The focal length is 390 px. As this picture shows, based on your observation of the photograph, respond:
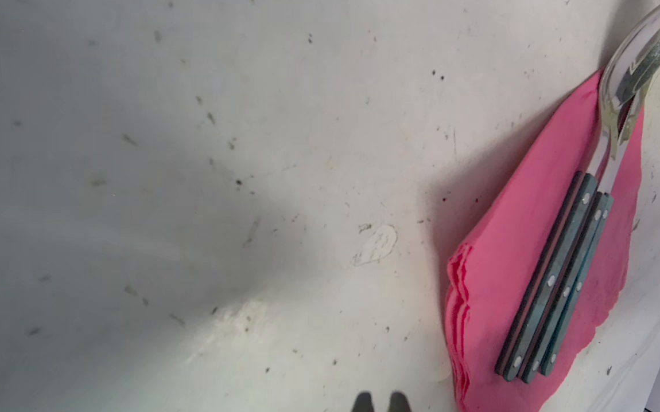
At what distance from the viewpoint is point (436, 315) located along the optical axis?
164mm

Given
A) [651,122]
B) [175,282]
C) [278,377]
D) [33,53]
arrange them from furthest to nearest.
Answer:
[651,122]
[278,377]
[175,282]
[33,53]

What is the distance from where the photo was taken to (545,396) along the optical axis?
0.837ft

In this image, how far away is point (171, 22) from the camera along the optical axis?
8.5 cm

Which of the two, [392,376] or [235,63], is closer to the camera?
[235,63]

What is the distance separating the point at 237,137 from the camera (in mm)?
98

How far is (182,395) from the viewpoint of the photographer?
0.110 m

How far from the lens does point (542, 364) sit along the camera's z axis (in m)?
0.230

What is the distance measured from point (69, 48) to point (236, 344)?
0.076 meters

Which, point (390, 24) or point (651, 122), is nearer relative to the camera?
point (390, 24)

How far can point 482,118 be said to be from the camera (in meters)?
0.146

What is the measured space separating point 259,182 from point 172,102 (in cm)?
2.7

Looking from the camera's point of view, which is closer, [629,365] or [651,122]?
[651,122]

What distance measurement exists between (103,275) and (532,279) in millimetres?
195

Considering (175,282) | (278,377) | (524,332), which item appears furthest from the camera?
(524,332)

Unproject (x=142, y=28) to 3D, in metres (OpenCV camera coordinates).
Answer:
(-0.036, -0.033, 0.083)

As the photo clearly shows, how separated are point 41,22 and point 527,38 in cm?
15.4

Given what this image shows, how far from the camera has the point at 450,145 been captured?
140 mm

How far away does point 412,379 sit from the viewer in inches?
6.59

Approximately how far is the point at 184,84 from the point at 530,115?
0.471 feet

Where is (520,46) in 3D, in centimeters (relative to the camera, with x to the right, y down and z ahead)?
(7.8, -6.1, 14.7)

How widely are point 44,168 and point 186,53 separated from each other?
0.110 feet

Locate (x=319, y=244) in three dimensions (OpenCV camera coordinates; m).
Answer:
(-0.002, 0.011, 0.120)
